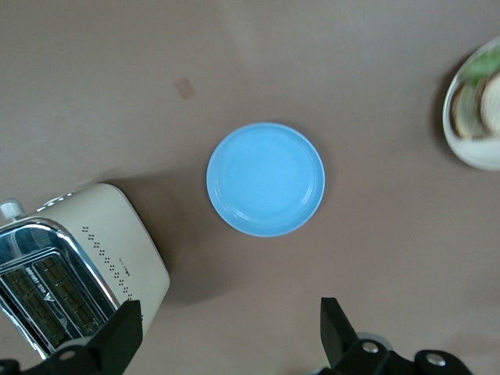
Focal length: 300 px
Operator: Left/right offset of the plate near (266, 171) with respect to the end effector?
Robot: 3.4 centimetres to the right or so.
Operator: Should the hand be moved left or right to match up with the toaster?
Robot: Left.
Operator: How far in front of the end effector tip, along its axis, is the toaster?
Robot: Approx. 22.2 centimetres.
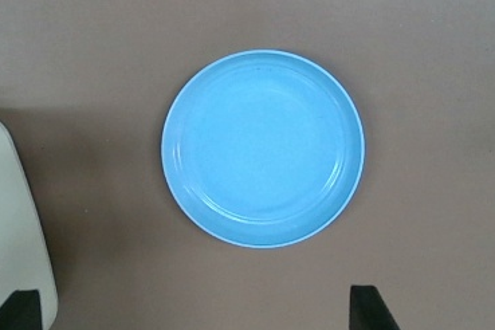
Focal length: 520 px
Operator: Left/right offset of the blue plate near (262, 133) with respect to the end effector?
Robot: 4.0 centimetres to the right or so.
Operator: How far in front of the end effector tip, along its axis, is the blue plate?
Robot: Approx. 36.0 centimetres.
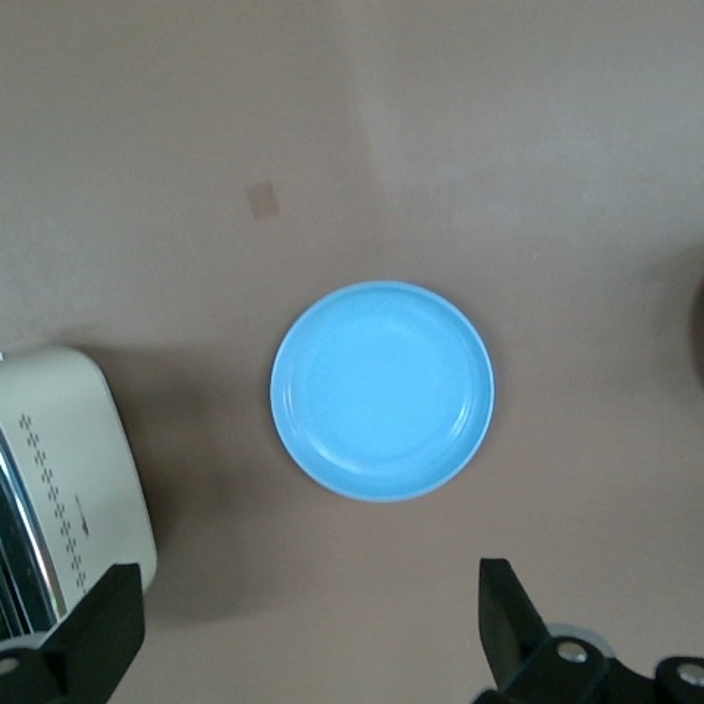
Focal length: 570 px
Operator: Left/right offset of the toaster with respect to the end effector?
Robot: 20.6 centimetres to the left or so.
Operator: How far in front of the end effector tip, along its axis, is the plate near (383, 370)?
Robot: Approx. 35.7 centimetres.
